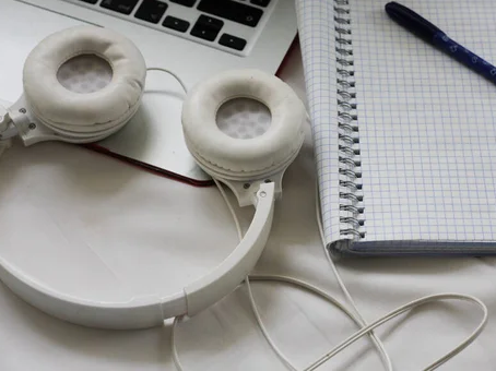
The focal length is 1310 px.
Input: What depth does the camera see the graph paper page at column 326, row 75 at in metres? Answer in a sentence.
Output: In this image, the depth of the graph paper page at column 326, row 75 is roughly 0.710 meters.
Input: I need the width of the headphone ear cup at column 243, row 150. I need it in metres. Answer in a sentence.
Output: Side to side, the width of the headphone ear cup at column 243, row 150 is about 0.062 meters.
Input: Guess how far the laptop key at column 229, row 10 is from the lens. I need it in metres. Answer in a sentence.
Output: From the lens, the laptop key at column 229, row 10 is about 0.732 meters away.
Input: The length of the laptop key at column 229, row 10 is what in metres? Answer in a sentence.
Output: Judging from the image, the laptop key at column 229, row 10 is about 0.035 meters long.
